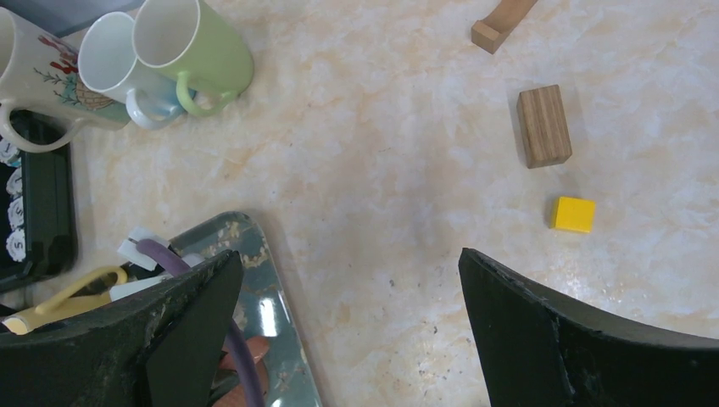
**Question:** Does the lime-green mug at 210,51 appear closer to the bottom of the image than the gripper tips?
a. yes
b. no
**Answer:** b

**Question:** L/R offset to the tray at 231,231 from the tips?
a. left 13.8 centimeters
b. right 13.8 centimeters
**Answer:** a

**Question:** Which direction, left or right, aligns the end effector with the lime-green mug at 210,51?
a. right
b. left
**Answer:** b

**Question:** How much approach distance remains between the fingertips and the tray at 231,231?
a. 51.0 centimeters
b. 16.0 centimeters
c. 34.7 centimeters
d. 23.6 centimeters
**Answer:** b

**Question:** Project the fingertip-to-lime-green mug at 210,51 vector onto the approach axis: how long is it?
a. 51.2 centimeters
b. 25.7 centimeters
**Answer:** b

